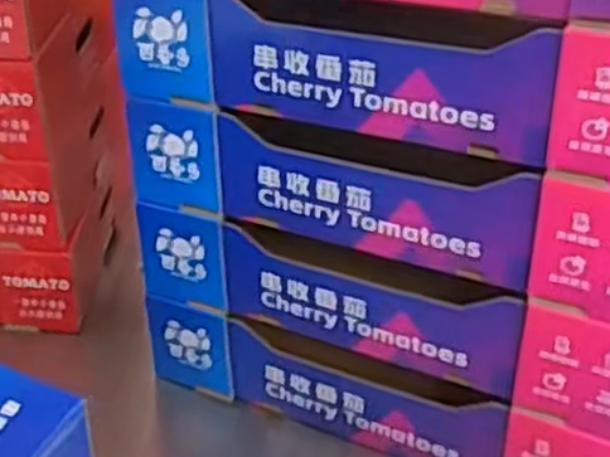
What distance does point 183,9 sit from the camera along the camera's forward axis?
641 millimetres

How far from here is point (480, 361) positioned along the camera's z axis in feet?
2.365

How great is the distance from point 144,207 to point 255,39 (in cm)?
20.2

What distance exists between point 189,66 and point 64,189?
255 millimetres

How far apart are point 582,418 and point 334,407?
20.2 cm

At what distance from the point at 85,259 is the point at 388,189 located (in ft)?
1.297

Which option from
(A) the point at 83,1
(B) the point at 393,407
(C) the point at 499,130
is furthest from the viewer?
(A) the point at 83,1

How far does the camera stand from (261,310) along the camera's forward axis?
784 millimetres

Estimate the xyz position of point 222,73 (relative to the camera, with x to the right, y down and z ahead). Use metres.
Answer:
(-0.061, -0.114, 0.664)

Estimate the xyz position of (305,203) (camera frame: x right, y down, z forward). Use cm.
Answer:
(-0.2, -2.0, 70.5)

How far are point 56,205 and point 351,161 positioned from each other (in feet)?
1.044

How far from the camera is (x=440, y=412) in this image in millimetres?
775

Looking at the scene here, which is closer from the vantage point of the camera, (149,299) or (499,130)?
(499,130)

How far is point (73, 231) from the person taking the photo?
0.887 metres

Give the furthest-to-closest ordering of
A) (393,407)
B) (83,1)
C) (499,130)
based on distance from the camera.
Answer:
1. (83,1)
2. (393,407)
3. (499,130)

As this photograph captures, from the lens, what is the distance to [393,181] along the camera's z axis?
0.665 metres

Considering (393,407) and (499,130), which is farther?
(393,407)

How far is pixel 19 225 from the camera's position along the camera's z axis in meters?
0.856

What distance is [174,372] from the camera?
2.858ft

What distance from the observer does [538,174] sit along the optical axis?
0.609 metres

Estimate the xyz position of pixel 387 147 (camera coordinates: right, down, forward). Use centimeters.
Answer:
(5.4, -5.7, 64.8)

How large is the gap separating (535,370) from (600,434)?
6.3 cm
